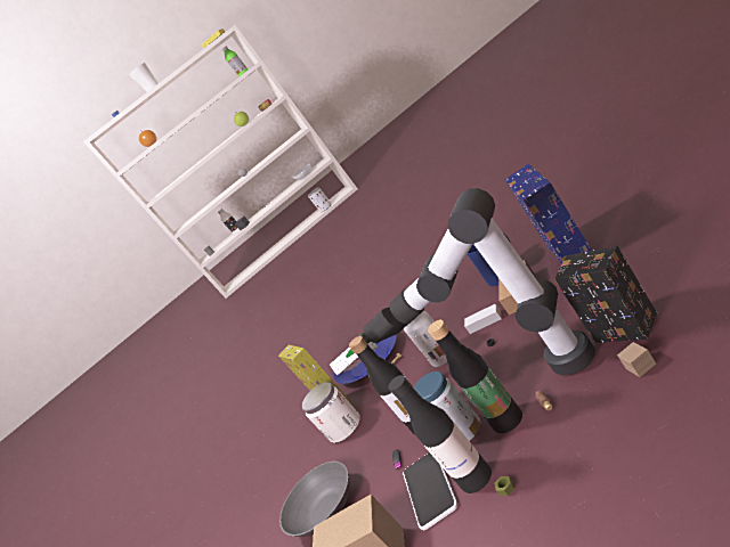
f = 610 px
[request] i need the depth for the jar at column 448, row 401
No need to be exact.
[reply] 1.0m.
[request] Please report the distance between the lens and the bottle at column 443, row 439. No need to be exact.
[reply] 0.9m.
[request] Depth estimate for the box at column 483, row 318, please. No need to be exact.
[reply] 1.3m.
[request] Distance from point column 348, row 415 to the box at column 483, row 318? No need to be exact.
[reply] 0.4m.
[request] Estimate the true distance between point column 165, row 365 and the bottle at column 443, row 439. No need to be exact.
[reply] 2.1m.
